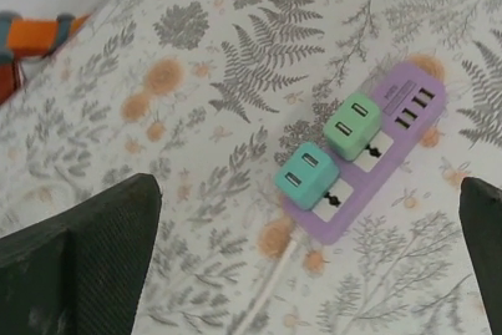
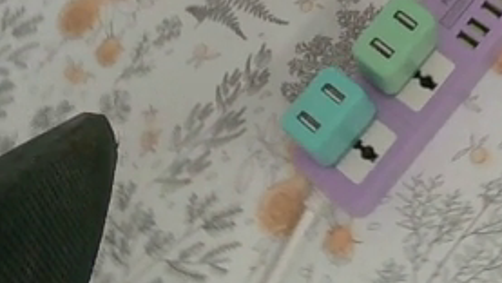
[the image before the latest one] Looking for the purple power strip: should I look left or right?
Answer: right
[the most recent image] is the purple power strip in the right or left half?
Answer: right
